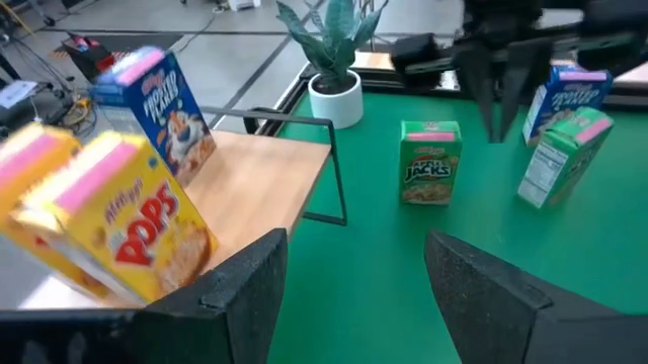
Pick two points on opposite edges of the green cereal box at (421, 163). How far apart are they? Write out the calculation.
Real span ~ 7.1 cm
Endpoints: (400, 163), (458, 163)
Span in pixels = 458 - 400 = 58 px
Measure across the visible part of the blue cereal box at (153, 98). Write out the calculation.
Real span ~ 12.9 cm
Endpoints: (115, 64), (212, 151)
Span in pixels = sqrt((212 - 115)**2 + (151 - 64)**2) = 130 px
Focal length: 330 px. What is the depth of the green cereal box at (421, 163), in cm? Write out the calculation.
Distance = focal length * real span / span in pixels = 330 * 7.1 / 58 = 40.4 cm
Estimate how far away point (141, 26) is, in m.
3.781
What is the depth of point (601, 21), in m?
0.233
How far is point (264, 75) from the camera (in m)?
2.688
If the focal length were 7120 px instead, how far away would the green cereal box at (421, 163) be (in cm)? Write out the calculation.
Distance = focal length * real span / span in pixels = 7120 * 7.1 / 58 = 871.6 cm
